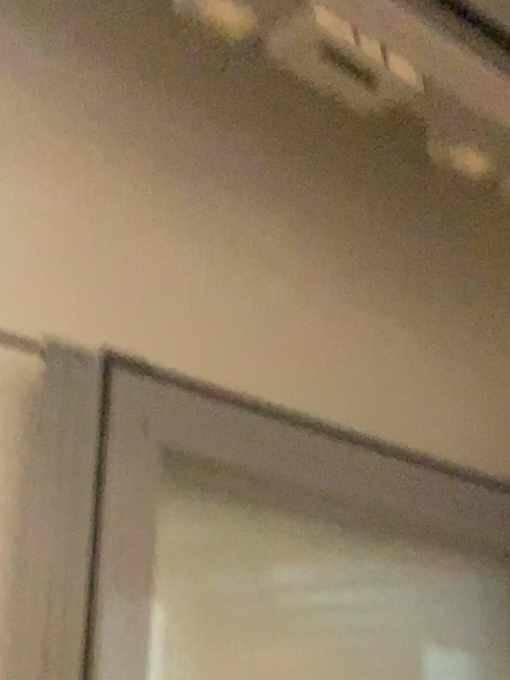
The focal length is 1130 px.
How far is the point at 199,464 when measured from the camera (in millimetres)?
1224

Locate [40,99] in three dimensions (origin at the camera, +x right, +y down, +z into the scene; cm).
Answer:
(-23, -25, 120)

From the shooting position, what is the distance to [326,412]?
139cm

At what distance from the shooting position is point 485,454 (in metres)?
1.66

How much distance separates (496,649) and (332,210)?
652mm

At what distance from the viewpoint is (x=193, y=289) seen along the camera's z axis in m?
1.30

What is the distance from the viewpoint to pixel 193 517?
48.8 inches

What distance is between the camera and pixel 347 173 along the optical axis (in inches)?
61.0

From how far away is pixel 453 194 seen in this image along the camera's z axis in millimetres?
1743

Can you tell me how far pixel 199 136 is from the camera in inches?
53.8

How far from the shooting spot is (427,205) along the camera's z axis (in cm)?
168

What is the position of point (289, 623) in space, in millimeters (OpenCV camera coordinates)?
(40, 330, 1301)

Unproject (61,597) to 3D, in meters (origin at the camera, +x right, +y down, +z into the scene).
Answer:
(-0.16, 0.21, 0.90)
